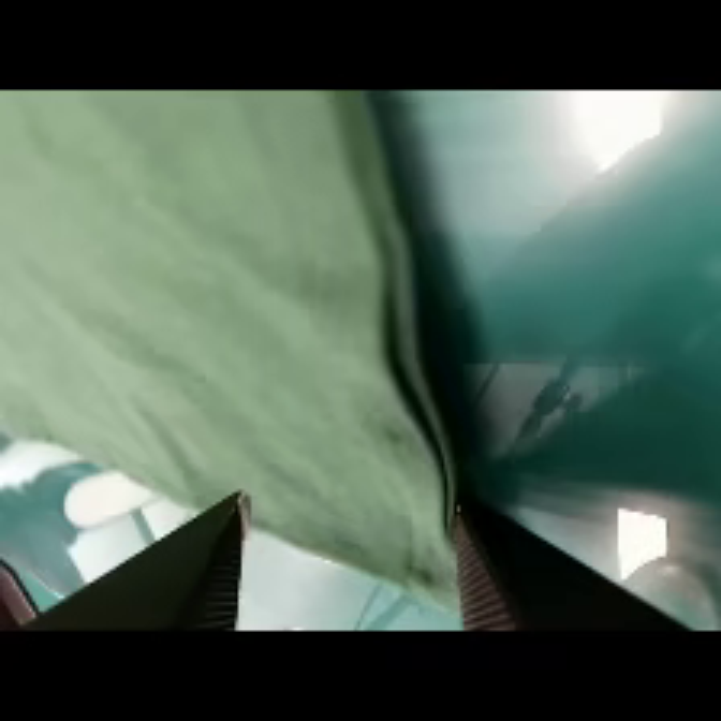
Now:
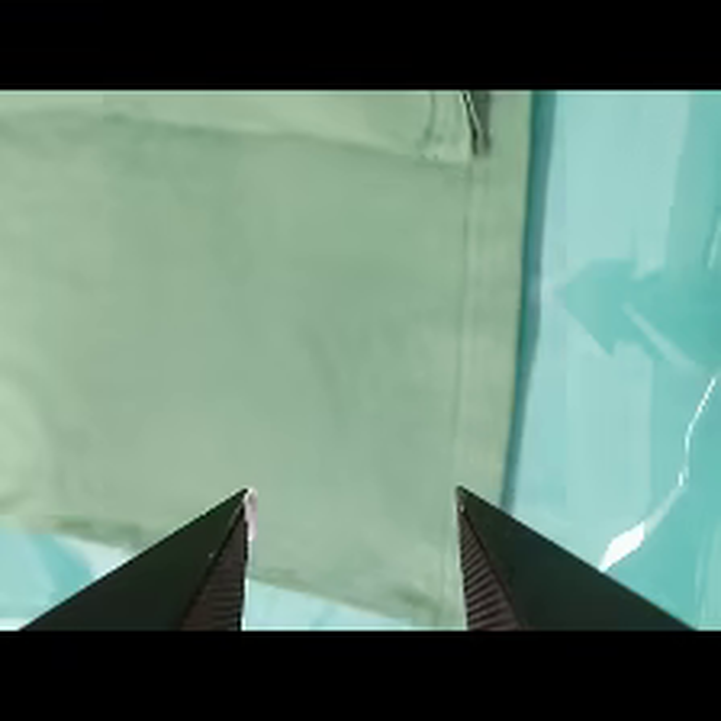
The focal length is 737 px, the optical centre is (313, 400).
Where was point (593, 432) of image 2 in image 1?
out of view
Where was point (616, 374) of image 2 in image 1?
out of view
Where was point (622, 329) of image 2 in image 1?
out of view
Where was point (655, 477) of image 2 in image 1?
out of view
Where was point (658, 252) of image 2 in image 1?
out of view
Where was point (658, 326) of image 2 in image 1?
out of view
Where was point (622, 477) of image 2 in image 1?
out of view
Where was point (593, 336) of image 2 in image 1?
out of view
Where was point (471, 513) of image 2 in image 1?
on the gripper
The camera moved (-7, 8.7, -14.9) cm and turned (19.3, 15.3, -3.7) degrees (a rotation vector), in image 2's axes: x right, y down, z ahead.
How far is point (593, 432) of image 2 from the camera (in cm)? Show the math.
Same point in image 1: out of view, so can't triangulate
Depth by eye ≈ 30.3 cm
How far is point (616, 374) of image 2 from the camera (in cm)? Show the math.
Same point in image 1: out of view, so can't triangulate
Depth by eye ≈ 29.3 cm
